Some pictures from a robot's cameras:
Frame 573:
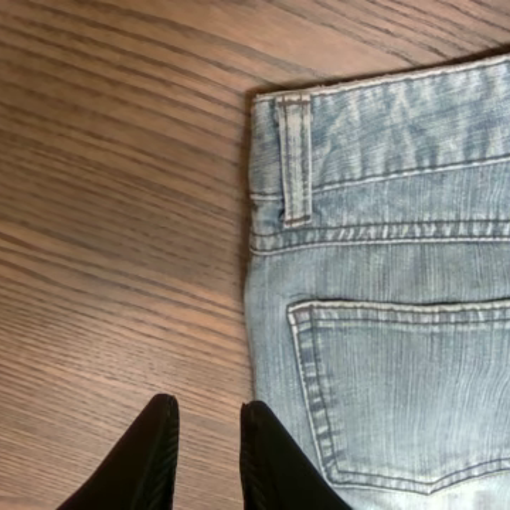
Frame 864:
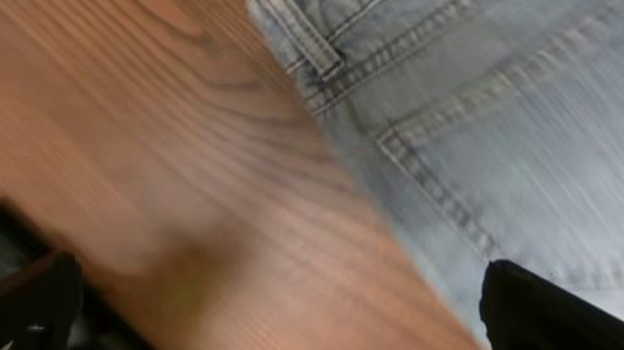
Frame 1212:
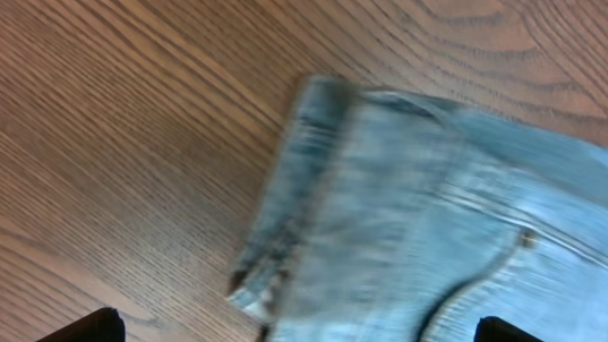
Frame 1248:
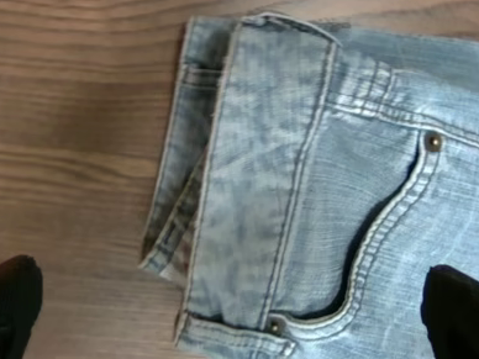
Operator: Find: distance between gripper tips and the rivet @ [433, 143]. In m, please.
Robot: about 0.177 m
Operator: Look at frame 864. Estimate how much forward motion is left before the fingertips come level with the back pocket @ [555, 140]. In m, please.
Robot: about 0.103 m
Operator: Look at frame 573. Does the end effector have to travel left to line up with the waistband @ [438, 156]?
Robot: nope
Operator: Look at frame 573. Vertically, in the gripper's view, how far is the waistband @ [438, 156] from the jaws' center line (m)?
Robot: up by 0.024 m
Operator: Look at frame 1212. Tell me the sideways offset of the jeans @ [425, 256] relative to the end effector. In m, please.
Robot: right by 0.081 m
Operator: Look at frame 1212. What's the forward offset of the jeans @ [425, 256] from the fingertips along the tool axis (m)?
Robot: about 0.128 m
